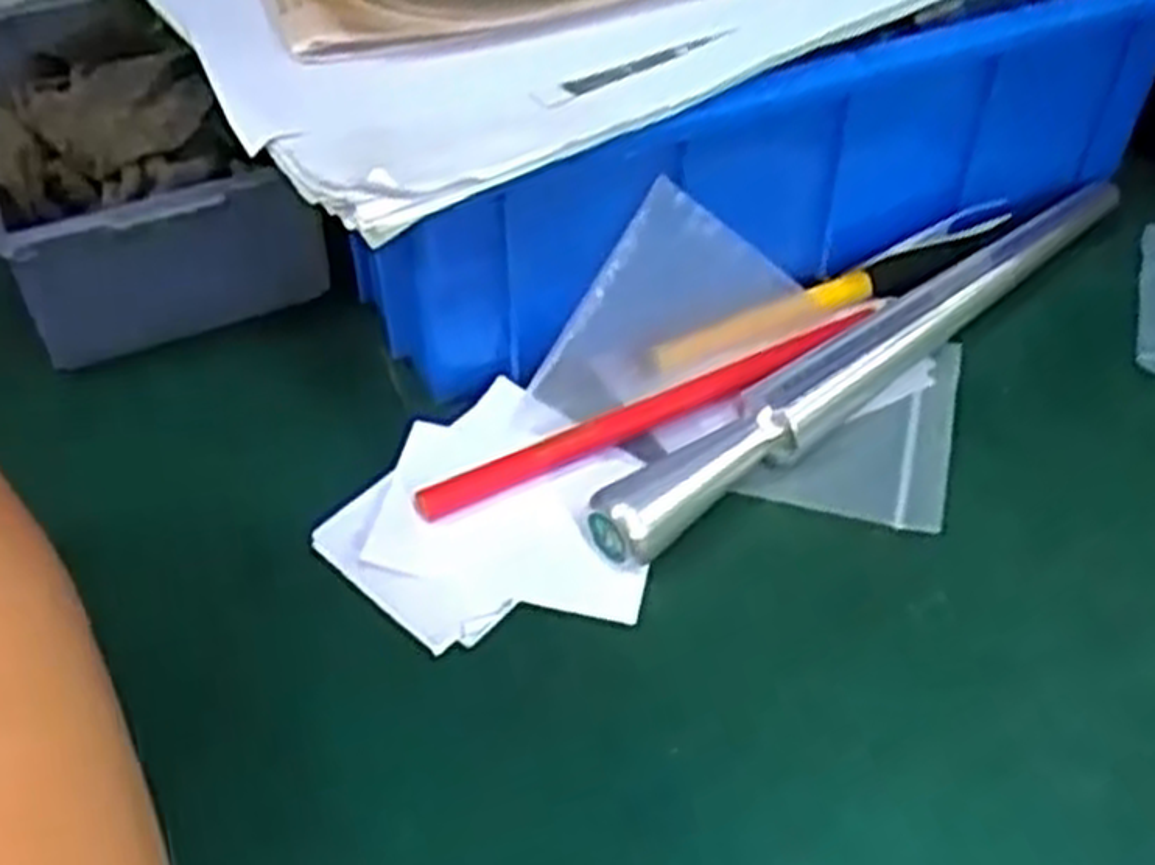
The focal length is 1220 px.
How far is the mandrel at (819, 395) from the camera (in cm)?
36.6
